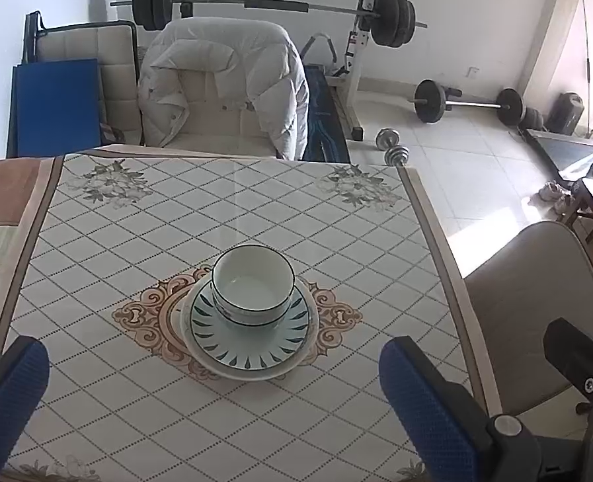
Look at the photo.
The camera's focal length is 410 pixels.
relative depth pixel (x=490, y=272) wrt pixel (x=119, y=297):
29.4 cm
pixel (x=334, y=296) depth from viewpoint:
68.7 cm
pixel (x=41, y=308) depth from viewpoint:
56.2 cm
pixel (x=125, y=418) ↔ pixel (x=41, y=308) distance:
24.2 cm
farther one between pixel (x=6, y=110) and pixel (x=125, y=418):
Pixel (x=6, y=110)
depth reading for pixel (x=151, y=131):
132.9 cm
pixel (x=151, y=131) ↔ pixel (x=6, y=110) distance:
52.5 cm
